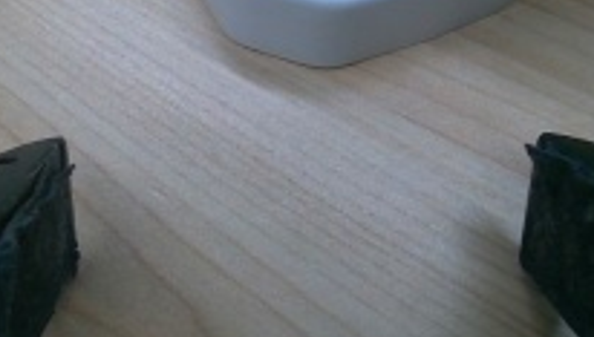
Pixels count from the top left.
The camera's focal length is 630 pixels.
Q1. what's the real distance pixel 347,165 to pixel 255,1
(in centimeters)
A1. 3.4 cm.

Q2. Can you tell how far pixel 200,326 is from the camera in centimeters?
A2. 9.9 cm.

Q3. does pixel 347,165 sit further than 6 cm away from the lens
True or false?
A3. True.

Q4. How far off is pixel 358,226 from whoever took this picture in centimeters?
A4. 10.9 cm.

